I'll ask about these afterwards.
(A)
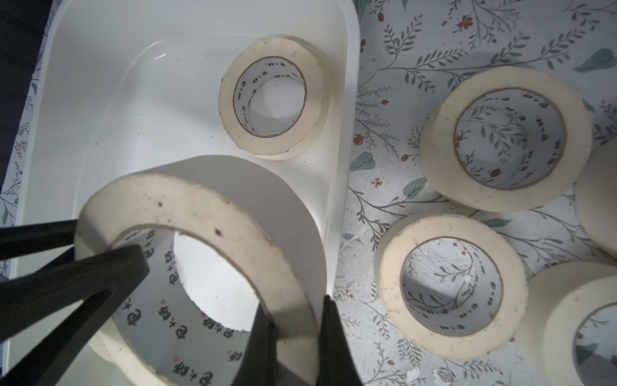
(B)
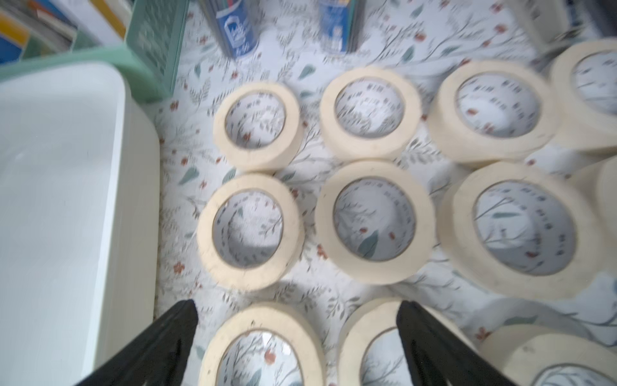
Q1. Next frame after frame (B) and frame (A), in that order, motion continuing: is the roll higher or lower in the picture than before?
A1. higher

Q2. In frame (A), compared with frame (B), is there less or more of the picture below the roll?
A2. more

